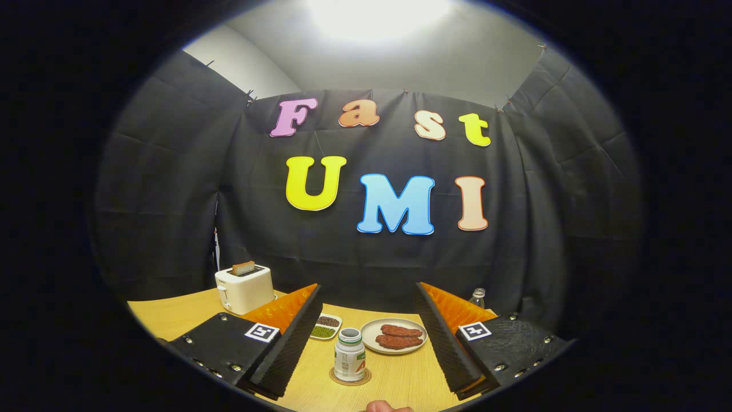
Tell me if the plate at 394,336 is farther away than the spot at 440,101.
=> No.
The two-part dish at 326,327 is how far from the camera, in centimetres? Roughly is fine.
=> 45 centimetres.
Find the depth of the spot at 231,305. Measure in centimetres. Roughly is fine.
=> 41 centimetres.
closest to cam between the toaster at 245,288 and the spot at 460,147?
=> The toaster at 245,288.
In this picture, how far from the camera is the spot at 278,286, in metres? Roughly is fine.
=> 0.82 metres.
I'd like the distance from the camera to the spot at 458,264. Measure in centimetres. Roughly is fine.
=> 75 centimetres.
